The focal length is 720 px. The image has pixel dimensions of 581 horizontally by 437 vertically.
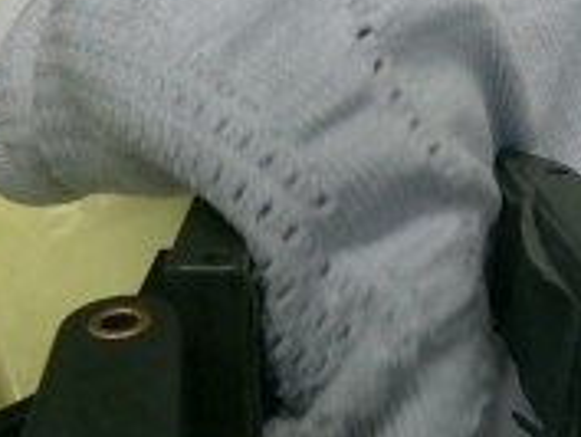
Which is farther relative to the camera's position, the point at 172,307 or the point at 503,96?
the point at 503,96

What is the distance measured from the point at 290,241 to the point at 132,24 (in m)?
0.032

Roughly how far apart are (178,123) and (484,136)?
0.135ft

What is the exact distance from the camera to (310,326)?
3.22 inches

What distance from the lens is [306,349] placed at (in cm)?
8.1

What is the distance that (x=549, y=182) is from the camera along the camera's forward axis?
92 mm

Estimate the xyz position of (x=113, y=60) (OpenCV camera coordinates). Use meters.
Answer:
(-0.021, -0.019, 0.086)

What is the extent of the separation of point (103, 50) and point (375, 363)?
4.9cm

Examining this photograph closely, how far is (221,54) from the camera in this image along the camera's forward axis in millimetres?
85

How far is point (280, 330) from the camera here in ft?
0.269

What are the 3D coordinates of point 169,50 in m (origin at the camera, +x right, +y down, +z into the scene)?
(-0.014, -0.020, 0.085)

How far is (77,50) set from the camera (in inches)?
3.47

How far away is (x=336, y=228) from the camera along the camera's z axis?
0.082 meters

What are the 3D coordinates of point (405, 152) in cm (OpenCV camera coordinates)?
(1.4, -0.8, 8.4)

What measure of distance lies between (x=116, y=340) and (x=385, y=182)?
1.37 inches

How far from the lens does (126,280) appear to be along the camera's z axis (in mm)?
212

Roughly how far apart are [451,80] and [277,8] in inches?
0.94

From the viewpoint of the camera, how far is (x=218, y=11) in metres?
0.087

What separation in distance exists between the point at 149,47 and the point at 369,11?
2.7cm
